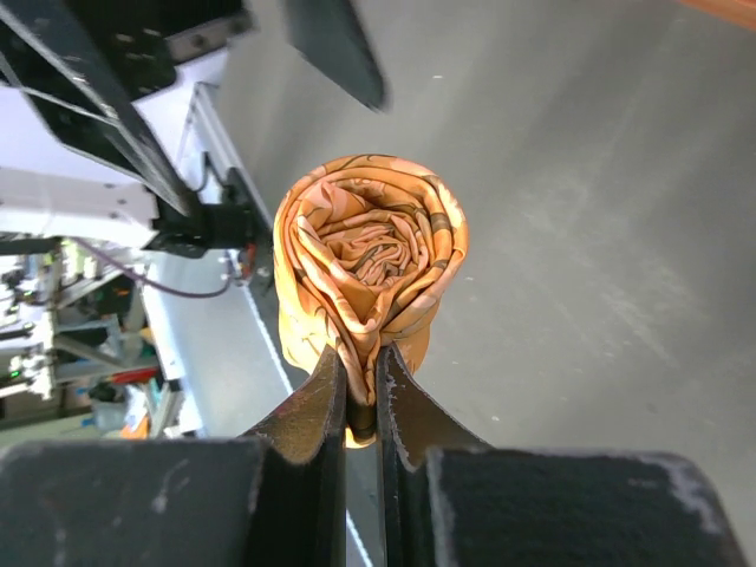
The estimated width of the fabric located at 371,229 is 51 mm.
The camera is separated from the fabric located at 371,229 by 139 mm.
